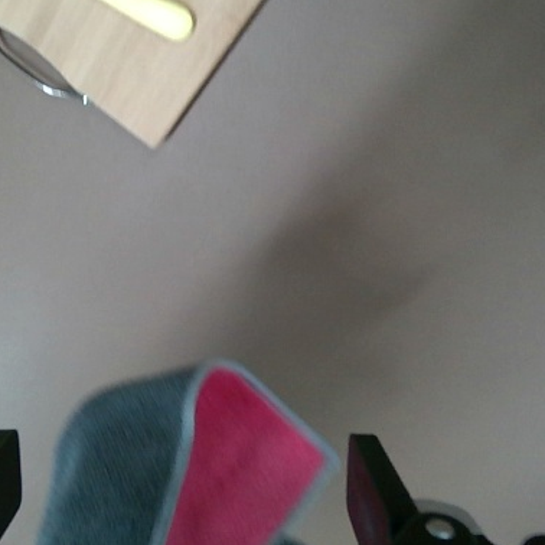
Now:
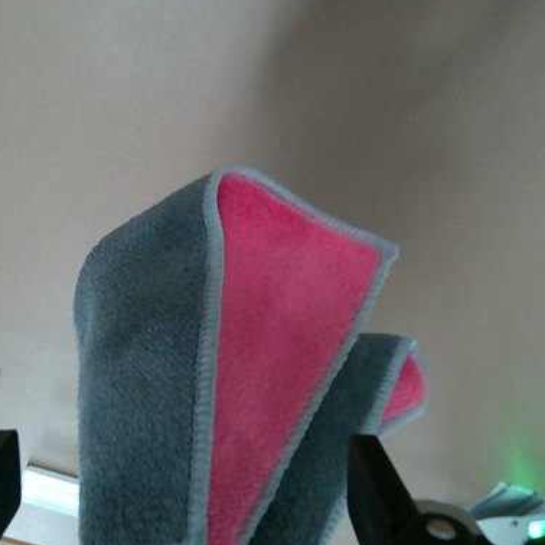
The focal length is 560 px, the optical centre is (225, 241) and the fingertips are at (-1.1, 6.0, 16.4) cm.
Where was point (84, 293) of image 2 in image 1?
[71, 437]
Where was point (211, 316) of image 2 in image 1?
[165, 513]
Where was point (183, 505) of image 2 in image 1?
out of view
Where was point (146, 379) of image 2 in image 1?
out of view
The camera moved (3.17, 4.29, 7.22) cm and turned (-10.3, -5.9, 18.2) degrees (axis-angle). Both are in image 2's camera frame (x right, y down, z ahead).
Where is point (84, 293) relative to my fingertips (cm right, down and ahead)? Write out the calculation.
Same point in image 1: (71, 437)
Lens distortion: small
With the camera's turn undone = (71, 437) rotated by (10.3, 5.9, -18.2) degrees = (185, 355)
Shift in x = 185 − 84 = 101 px
Pixels from centre = 185 − 225 = -40 px
Depth = (focal length × move right − pixels from centre × move ahead) / shift = (560 × 3.17 − (-40) × 7.22) / 101 = (1775.2 − (-288.8)) / 101 = 2064 / 101 = 20.4 cm
Right of the camera = (x − centre x) × depth / focal length = (84 − 225) × 20.4 / 560 = -5.1 cm
Down from the camera = (y − centre y) × depth / focal length = (293 − 241) × 20.4 / 560 = 1.9 cm
Offset = (right, down, depth) − fingertips = (-5.1, 1.9, 20.4) − (-1.1, 6.0, 16.4) = (-4.0, -4.1, 4.0) cm
Is that point where the fingertips would close? no
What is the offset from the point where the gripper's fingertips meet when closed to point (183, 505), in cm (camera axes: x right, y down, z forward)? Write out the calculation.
Same point in image 1: out of view, so can't triangulate
Depth by eye ≈ 14.6 cm
Right of the camera = (x − centre x) × depth / focal length = (183 − 225) × 14.6 / 560 = -1.1 cm
Down from the camera = (y − centre y) × depth / focal length = (505 − 241) × 14.6 / 560 = 6.9 cm
Offset = (right, down, depth) − fingertips = (-1.1, 6.9, 14.6) − (-1.1, 6.0, 16.4) = (0.0, 0.9, -1.8) cm
Is that point where the fingertips would close? yes
